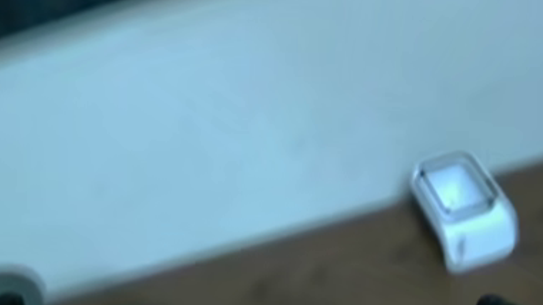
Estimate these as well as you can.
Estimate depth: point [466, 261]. About 58.9 cm
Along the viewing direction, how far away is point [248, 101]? About 60.7 cm
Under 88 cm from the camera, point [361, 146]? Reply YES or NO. YES
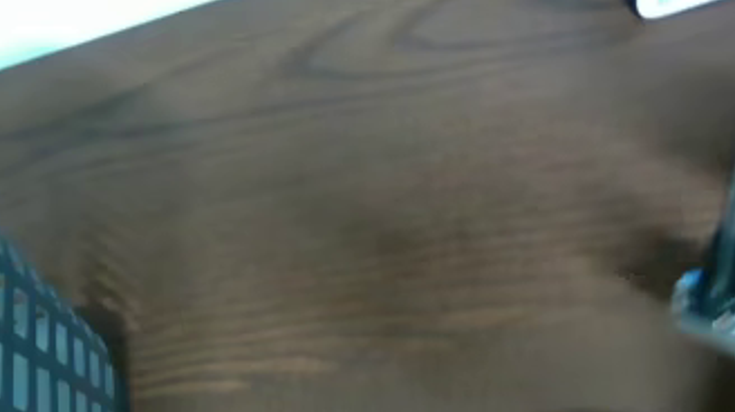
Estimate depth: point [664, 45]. About 55.1 cm
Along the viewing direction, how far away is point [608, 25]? About 56.7 cm
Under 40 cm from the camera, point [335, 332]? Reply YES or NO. NO
